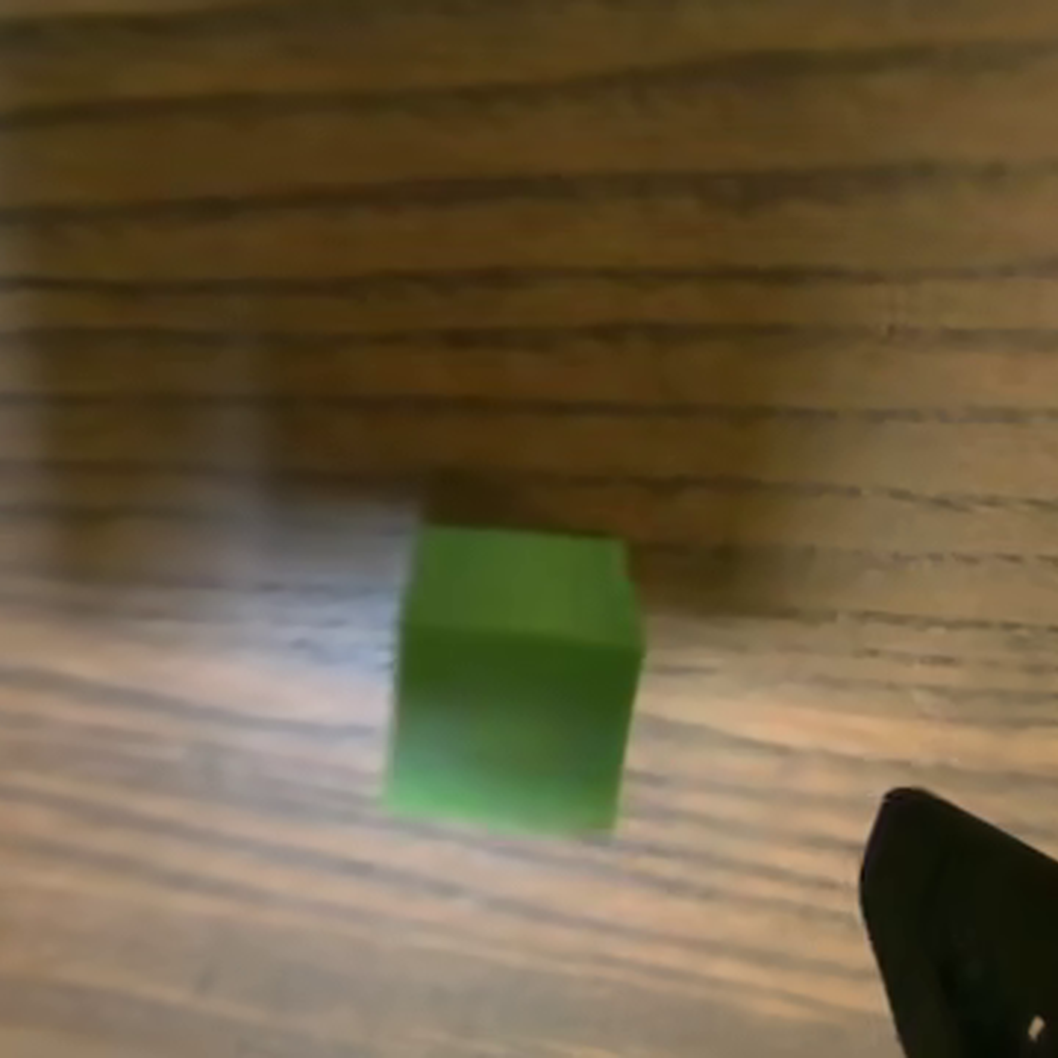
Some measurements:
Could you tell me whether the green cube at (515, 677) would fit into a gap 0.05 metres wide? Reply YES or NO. YES
